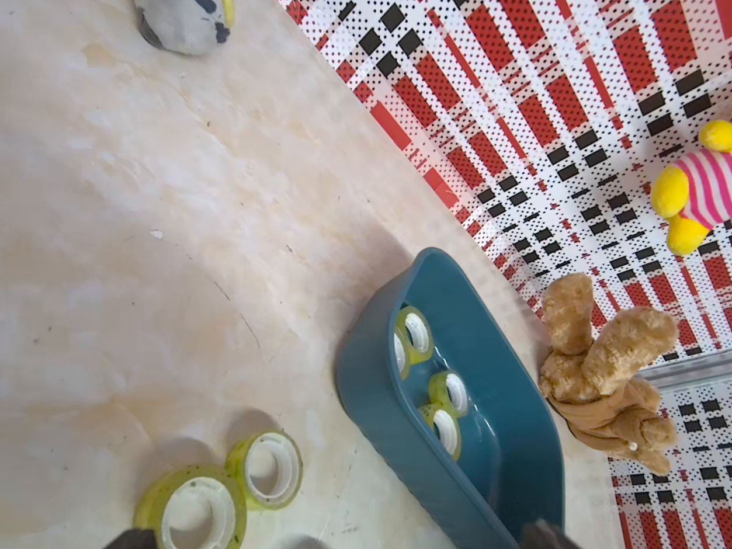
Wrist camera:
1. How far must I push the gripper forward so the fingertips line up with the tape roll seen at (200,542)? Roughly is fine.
About 6 centimetres, forward only.
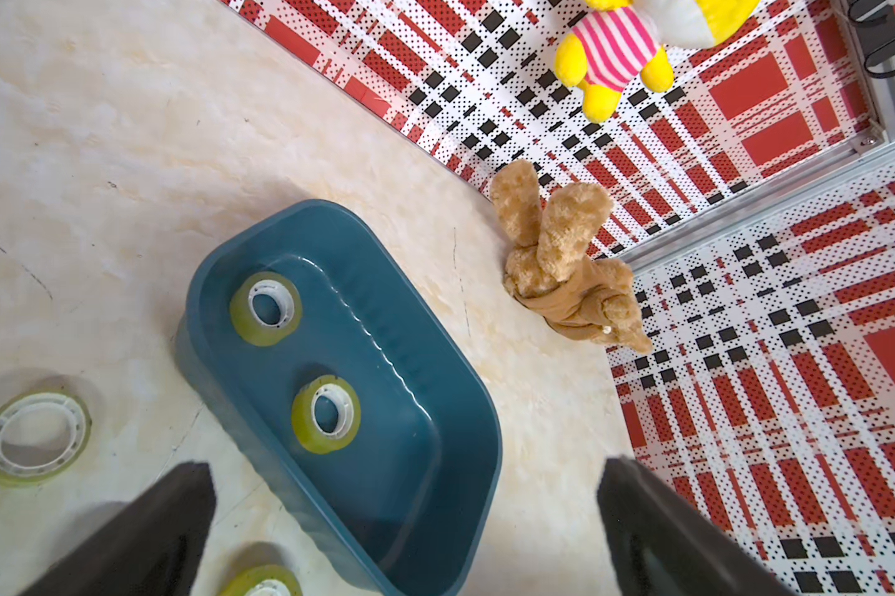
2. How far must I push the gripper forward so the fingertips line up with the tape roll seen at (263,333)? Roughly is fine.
About 18 centimetres, forward only.
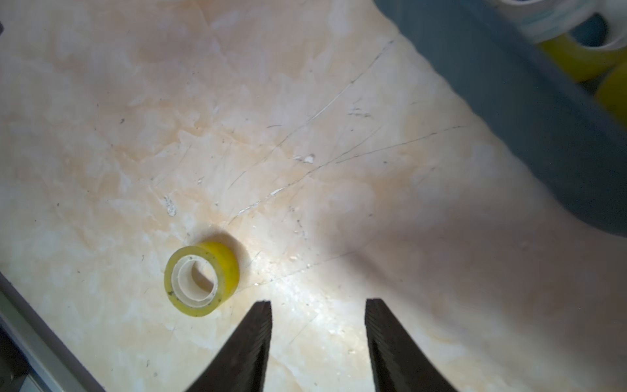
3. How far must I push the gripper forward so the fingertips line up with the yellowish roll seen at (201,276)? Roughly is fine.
About 6 centimetres, forward only.
